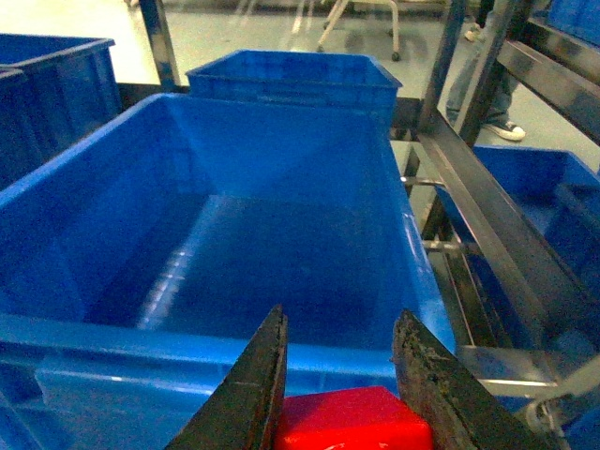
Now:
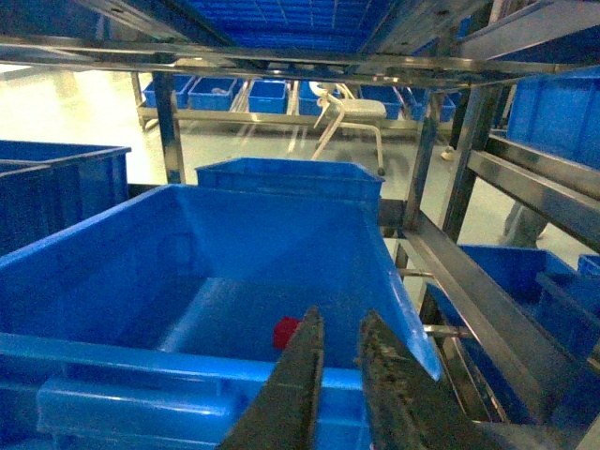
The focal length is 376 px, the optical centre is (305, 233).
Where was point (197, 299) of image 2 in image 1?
[200, 219]
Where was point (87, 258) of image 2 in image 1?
[76, 193]
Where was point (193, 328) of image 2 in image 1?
[199, 252]
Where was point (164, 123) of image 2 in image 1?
[147, 9]
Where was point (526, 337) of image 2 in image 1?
[537, 262]
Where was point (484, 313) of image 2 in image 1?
[496, 231]
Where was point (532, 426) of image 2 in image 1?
[531, 349]
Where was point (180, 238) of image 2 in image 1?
[177, 154]
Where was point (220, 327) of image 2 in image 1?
[226, 250]
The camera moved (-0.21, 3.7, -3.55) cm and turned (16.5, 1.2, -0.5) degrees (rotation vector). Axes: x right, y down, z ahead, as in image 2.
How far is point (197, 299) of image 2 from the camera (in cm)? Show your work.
In image 1: (200, 219)
Lens distortion: small
With the camera's turn undone = (200, 219) rotated by (-16.5, -1.2, 0.5) degrees = (188, 329)
Parallax in y = 329 - 299 = 30 px
Pixels from centre = 329 - 233 = 96 px
Depth = (focal length * move down - pixels from centre * move ahead) / parallax = (376 * 3.7 - 96 * (-3.55)) / 30 = (1391.2 - (-340.8)) / 30 = 1732 / 30 = 57.7 cm
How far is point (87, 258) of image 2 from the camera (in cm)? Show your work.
In image 1: (76, 193)
Lens distortion: small
With the camera's turn undone = (76, 193) rotated by (-16.5, -1.2, 0.5) degrees = (62, 300)
Parallax in y = 300 - 258 = 42 px
Pixels from centre = 300 - 233 = 67 px
Depth = (focal length * move down - pixels from centre * move ahead) / parallax = (376 * 3.7 - 67 * (-3.55)) / 42 = (1391.2 - (-237.85)) / 42 = 1629.05 / 42 = 38.8 cm
